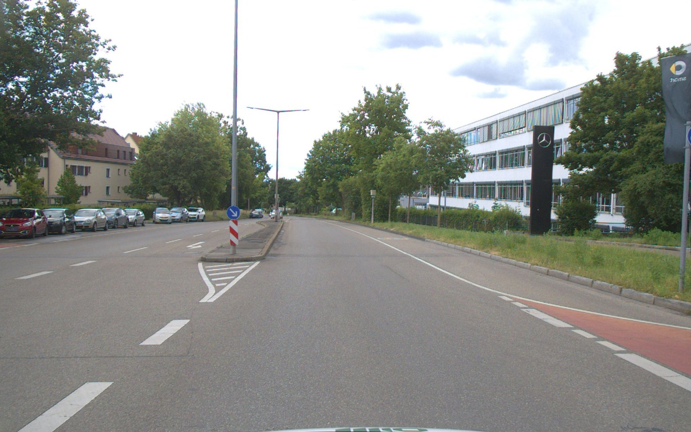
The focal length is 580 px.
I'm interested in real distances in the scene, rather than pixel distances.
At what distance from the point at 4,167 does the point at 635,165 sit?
32.7m

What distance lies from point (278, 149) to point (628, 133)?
127 ft

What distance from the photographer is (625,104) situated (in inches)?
1384

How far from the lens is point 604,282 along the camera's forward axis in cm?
1166

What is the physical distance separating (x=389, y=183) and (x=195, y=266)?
27488mm

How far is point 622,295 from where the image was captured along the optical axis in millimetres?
10828

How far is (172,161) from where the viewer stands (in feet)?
230

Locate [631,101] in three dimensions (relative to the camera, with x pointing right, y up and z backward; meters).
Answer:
(15.23, 5.72, -31.52)

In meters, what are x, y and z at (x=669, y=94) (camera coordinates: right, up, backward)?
(12.76, 4.50, -23.31)

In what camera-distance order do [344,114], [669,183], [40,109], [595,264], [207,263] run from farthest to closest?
[344,114], [40,109], [669,183], [207,263], [595,264]

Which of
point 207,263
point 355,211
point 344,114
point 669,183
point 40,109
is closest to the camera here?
point 207,263

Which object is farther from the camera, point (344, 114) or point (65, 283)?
point (344, 114)

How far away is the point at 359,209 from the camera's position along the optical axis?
66.6m

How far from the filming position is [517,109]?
6707 cm

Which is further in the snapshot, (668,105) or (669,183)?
(669,183)

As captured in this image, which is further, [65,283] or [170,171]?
[170,171]

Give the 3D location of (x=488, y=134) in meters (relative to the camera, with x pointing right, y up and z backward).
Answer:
(18.22, 9.84, -77.25)

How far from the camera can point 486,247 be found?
20.4 meters

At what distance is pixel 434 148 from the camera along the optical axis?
32.9 metres

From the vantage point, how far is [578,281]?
12.6 m

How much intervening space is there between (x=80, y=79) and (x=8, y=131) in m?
4.59

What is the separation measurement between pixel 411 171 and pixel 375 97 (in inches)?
727

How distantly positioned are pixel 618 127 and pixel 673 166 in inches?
213
